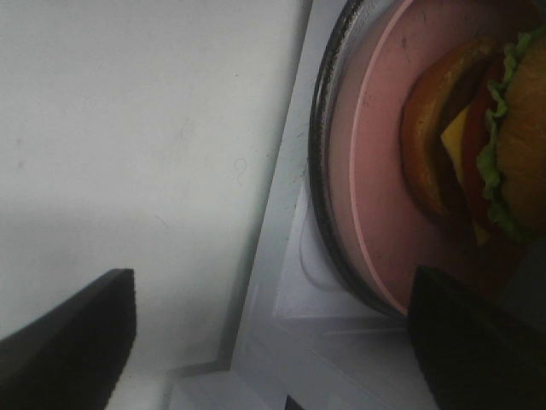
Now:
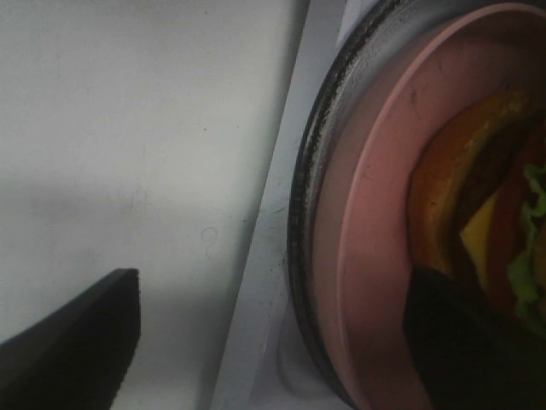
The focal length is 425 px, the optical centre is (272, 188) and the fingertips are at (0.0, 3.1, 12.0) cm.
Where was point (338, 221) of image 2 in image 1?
[347, 139]
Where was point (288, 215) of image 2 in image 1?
[308, 134]
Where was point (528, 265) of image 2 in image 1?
[492, 156]
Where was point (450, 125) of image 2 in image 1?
[433, 65]
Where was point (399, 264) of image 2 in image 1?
[395, 180]
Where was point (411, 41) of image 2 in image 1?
out of view
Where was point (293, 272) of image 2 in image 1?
[313, 180]
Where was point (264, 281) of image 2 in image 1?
[288, 192]
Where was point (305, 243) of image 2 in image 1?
[322, 156]
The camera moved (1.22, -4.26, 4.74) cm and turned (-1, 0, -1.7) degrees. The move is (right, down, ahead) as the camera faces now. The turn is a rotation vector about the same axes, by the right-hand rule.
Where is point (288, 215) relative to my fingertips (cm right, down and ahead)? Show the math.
In image 1: (308, 134)
Lens distortion: small
Corrected for the turn = (308, 134) rotated by (1, 0, 1.7) degrees = (310, 128)
Shift in y = 128 - 215 = -87 px
Pixels from centre = 128 - 188 = -60 px
Depth = (focal length * move down - pixels from centre * move ahead) / shift = (425 * (-4.26) - (-60) * 4.74) / (-87) = (-1810.5 - (-284.4)) / (-87) = -1526.1 / (-87) = 17.5 cm
Right of the camera = (x - centre x) * depth / focal length = (288 - 272) * 17.5 / 425 = 0.7 cm
Down from the camera = (y - centre y) * depth / focal length = (215 - 188) * 17.5 / 425 = 1.1 cm
Offset = (right, down, depth) - fingertips = (0.7, 1.1, 17.5) - (0.0, 3.1, 12.0) = (0.7, -2.0, 5.5) cm
Would the fingertips close on that exact spot? no
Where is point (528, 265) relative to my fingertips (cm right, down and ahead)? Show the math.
In image 1: (492, 156)
Lens distortion: small
Corrected for the turn = (492, 156) rotated by (1, 0, 1.7) degrees = (493, 155)
Shift in y = 155 - 265 = -110 px
Pixels from centre = 155 - 188 = -33 px
Depth = (focal length * move down - pixels from centre * move ahead) / shift = (425 * (-4.26) - (-33) * 4.74) / (-110) = (-1810.5 - (-156.42)) / (-110) = -1654.08 / (-110) = 15.0 cm
Right of the camera = (x - centre x) * depth / focal length = (528 - 272) * 15.0 / 425 = 9.0 cm
Down from the camera = (y - centre y) * depth / focal length = (265 - 188) * 15.0 / 425 = 2.7 cm
Offset = (right, down, depth) - fingertips = (9.0, 2.7, 15.0) - (0.0, 3.1, 12.0) = (9.0, -0.4, 3.0) cm
Would the fingertips close on that exact spot? no
